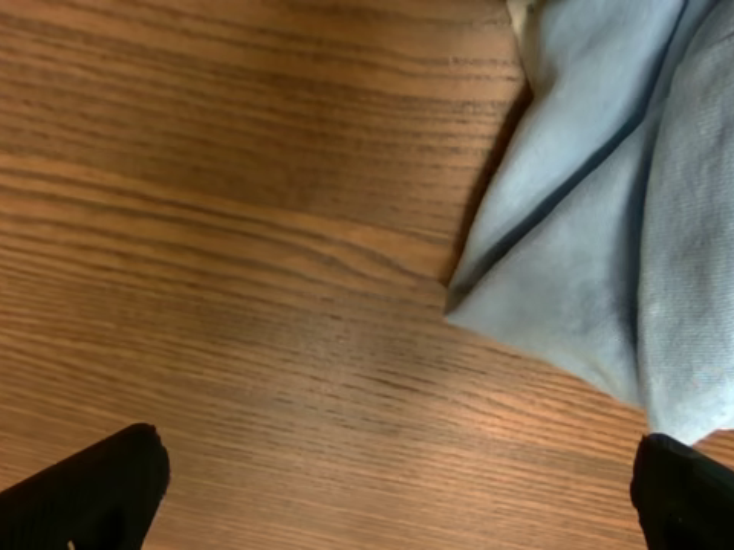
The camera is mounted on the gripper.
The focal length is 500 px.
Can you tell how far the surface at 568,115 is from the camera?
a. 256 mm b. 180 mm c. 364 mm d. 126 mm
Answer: d. 126 mm
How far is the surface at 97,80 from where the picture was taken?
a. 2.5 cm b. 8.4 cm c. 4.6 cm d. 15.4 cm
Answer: d. 15.4 cm
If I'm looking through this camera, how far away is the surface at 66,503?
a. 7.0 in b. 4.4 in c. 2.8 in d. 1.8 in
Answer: c. 2.8 in
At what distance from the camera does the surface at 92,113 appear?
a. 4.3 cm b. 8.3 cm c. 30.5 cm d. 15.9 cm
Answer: d. 15.9 cm
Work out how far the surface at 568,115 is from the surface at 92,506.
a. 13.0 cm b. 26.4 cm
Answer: a. 13.0 cm
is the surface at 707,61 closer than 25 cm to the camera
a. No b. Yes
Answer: b. Yes
